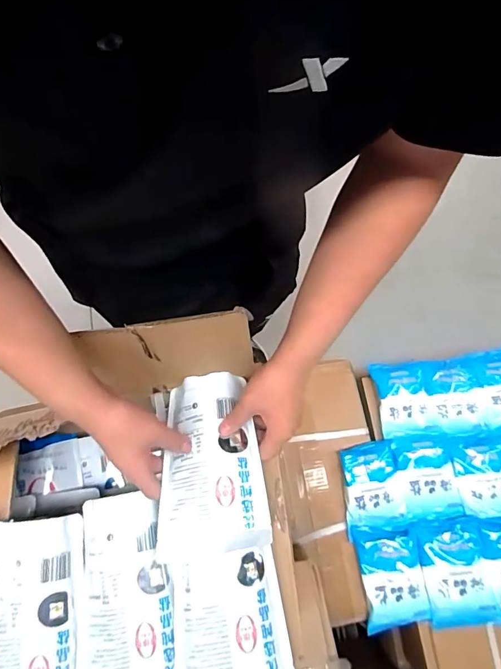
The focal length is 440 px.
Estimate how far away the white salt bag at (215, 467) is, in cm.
50.6
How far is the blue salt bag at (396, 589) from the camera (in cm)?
78.3
